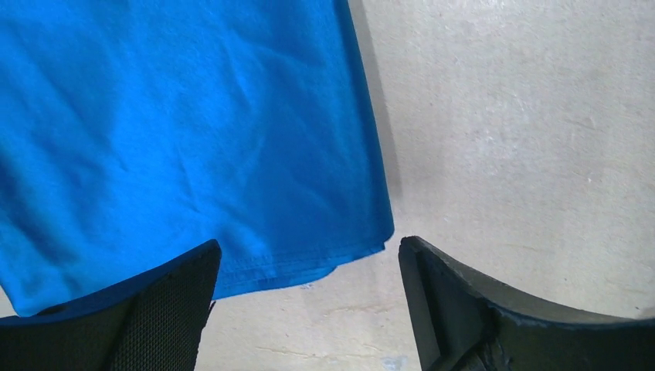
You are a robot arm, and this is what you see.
Measured sideways from the fingers, the position of the cloth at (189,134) is 6.7 centimeters left.
Along the tool axis, the cloth sits beyond the tool tip by 5.6 centimeters.
